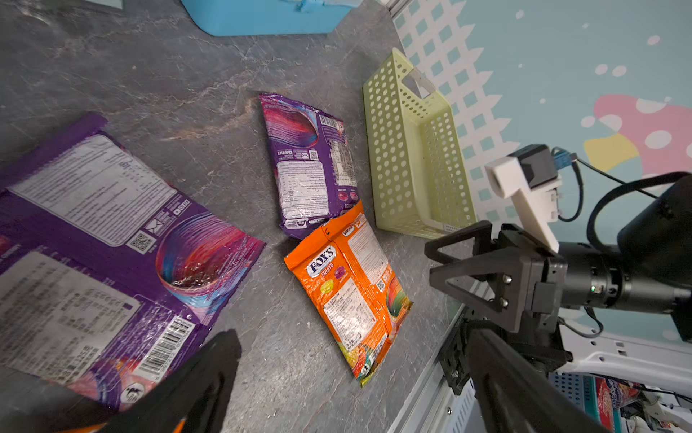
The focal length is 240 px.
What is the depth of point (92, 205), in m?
0.156
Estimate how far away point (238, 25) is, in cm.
27.7
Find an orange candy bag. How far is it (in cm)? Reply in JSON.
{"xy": [337, 262], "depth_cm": 28.9}
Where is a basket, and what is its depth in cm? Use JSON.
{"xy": [402, 172], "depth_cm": 35.3}
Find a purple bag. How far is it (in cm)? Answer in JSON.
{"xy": [308, 143], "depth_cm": 29.8}
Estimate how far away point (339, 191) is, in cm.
31.8
